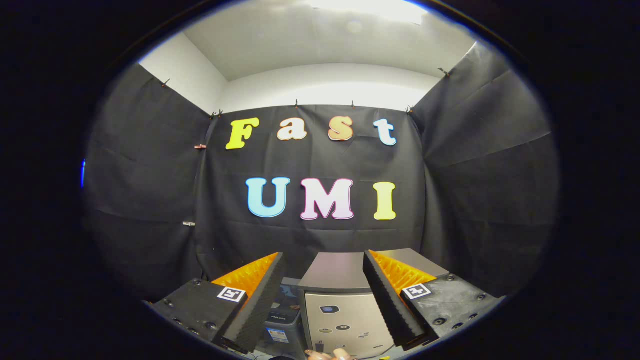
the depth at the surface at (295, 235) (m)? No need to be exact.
It's 1.03 meters away.
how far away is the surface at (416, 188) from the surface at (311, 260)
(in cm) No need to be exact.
Close to 94 centimeters.
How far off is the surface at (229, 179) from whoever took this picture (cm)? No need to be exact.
The camera is 109 centimeters from the surface at (229, 179).
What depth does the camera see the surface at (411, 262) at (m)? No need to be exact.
The surface at (411, 262) sits about 0.44 meters away.
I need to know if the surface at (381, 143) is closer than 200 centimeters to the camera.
yes
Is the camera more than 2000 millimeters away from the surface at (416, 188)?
no
